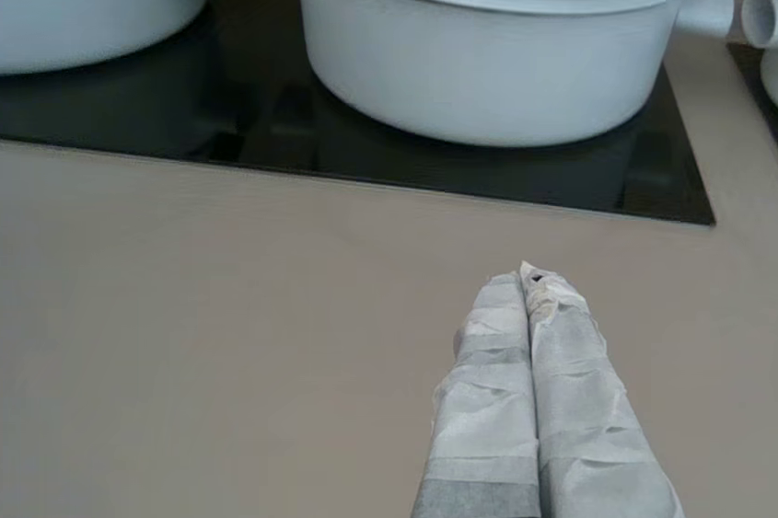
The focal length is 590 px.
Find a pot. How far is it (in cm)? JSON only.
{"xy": [480, 64], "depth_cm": 39.7}
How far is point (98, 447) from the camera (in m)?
0.271
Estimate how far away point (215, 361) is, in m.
0.308
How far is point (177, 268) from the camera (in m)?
0.348
